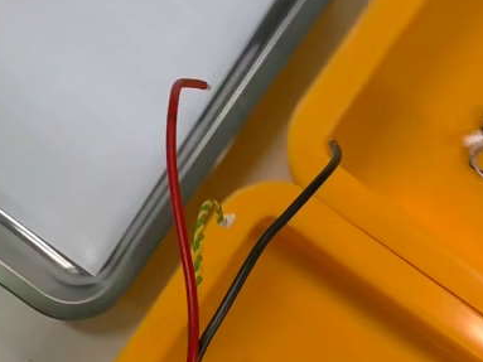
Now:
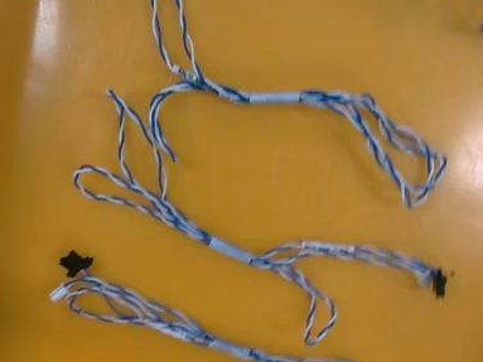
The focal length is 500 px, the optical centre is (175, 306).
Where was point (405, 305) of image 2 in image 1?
out of view
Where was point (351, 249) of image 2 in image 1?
out of view
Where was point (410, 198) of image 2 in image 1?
out of view
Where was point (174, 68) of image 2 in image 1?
out of view
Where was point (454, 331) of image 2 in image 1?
out of view
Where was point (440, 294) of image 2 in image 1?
out of view
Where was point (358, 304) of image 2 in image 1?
out of view
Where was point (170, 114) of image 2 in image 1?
out of view
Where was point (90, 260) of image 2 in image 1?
out of view
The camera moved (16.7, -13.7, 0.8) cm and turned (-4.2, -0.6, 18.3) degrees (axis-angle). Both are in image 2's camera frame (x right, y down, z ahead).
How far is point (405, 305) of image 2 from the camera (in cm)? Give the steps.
In image 1: out of view, so can't triangulate
Depth by eye ~ 22.5 cm
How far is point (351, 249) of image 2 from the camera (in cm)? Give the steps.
In image 1: out of view, so can't triangulate
Depth by eye ~ 21.8 cm
